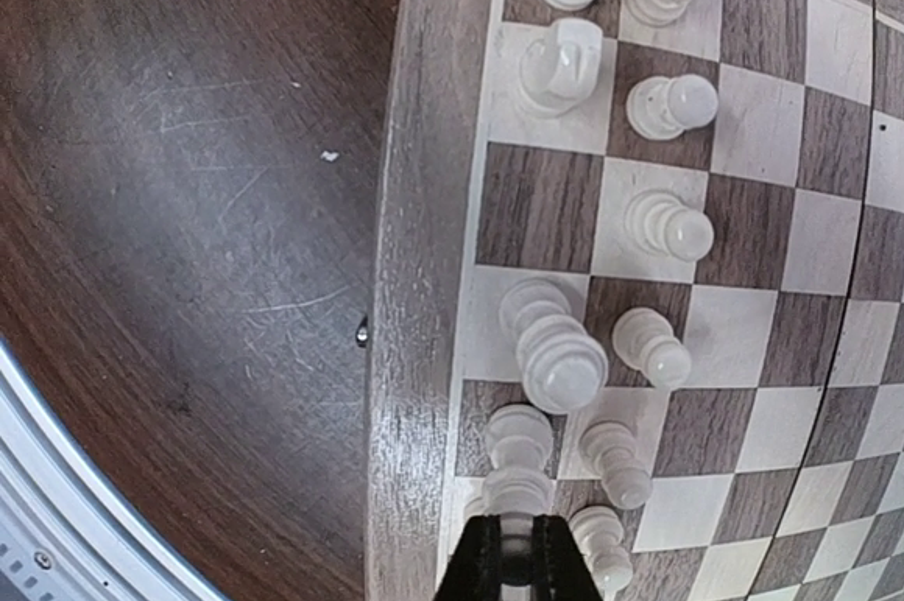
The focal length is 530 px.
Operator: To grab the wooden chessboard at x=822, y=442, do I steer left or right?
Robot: right
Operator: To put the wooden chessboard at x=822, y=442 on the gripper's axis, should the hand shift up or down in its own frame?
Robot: down
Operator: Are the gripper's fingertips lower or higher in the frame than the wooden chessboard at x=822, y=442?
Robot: lower
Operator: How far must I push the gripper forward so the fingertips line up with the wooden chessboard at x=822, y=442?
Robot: 5.3 centimeters
